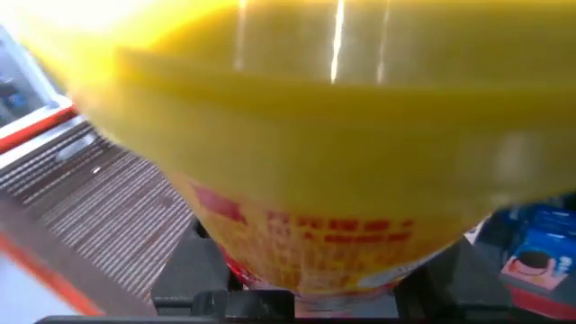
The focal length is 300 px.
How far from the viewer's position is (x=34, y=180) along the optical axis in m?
0.566

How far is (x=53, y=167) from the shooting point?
58.4 centimetres

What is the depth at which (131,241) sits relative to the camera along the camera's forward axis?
0.503 m

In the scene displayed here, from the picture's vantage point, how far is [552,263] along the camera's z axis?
0.649 m

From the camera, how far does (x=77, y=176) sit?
0.592m

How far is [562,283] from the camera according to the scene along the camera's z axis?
673 mm

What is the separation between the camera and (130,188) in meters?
0.573

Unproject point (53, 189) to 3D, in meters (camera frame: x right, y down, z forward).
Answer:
(-0.451, 0.050, 0.575)

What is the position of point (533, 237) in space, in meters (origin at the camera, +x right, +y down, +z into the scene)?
(0.528, 0.158, 0.631)

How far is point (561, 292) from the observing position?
2.228 feet
